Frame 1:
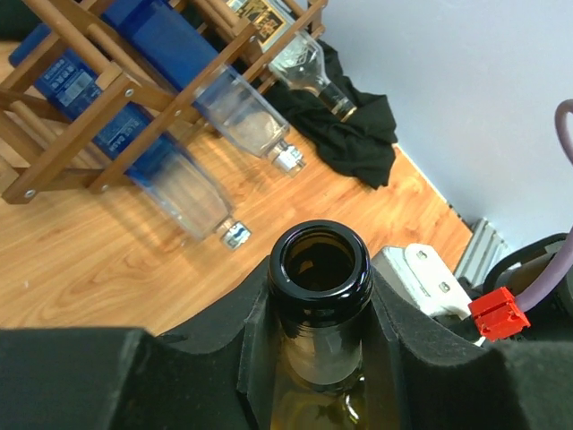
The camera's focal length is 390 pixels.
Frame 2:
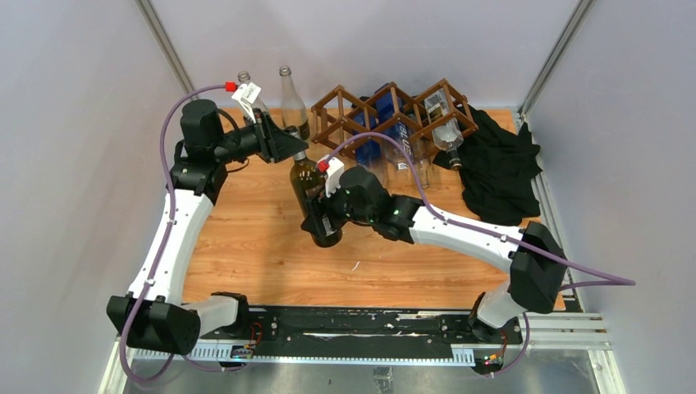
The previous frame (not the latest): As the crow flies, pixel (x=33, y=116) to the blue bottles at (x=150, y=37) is 0.142 metres.
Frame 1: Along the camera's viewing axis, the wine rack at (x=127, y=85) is 0.282 metres out.
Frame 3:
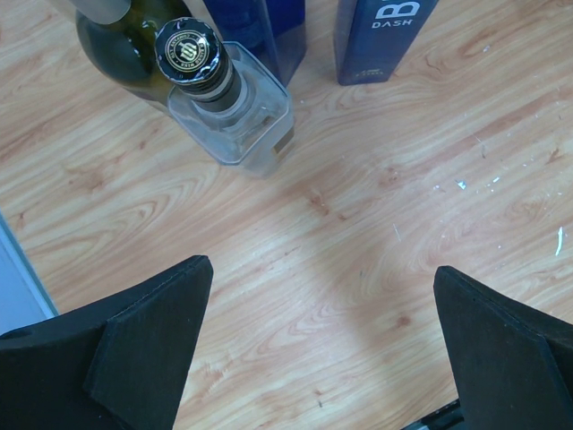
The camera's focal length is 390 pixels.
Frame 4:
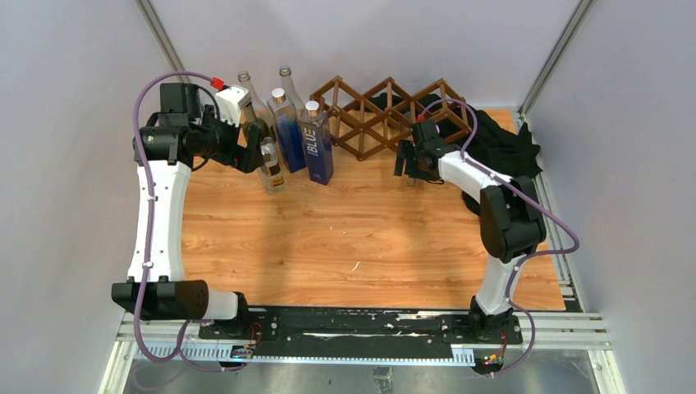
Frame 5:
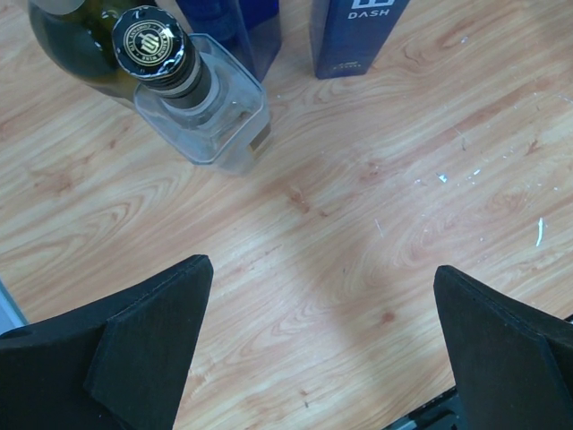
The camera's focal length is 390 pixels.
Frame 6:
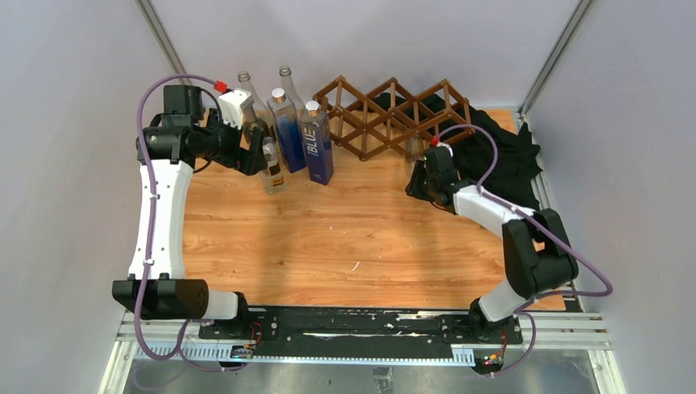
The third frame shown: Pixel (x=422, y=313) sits 0.441 metres from the camera.
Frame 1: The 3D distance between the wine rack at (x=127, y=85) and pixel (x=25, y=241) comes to 0.246 metres.
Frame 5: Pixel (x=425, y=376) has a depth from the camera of 0.443 metres.
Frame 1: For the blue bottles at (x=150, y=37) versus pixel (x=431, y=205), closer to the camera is the blue bottles at (x=150, y=37).
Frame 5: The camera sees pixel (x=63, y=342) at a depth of 0.071 metres.
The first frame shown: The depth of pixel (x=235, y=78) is 0.424 metres.
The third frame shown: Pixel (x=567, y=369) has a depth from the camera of 0.061 metres.
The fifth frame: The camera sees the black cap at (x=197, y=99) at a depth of 0.202 metres.
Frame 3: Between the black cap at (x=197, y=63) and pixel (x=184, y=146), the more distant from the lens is pixel (x=184, y=146).
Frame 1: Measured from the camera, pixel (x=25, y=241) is 0.427 metres away.
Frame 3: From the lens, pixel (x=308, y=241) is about 0.447 metres away.
